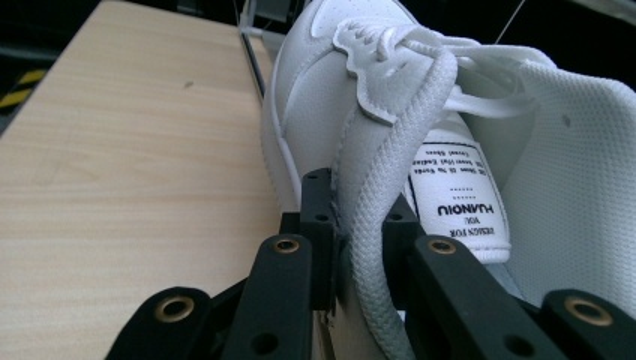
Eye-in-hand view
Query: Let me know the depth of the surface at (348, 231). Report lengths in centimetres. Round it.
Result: 9 cm
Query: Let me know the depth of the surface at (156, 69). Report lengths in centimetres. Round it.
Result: 33 cm
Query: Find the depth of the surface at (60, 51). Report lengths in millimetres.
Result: 1331 mm
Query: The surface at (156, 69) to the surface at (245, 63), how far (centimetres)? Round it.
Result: 11 cm
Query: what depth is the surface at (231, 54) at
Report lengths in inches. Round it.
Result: 16 in
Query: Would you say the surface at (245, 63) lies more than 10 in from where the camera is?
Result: Yes
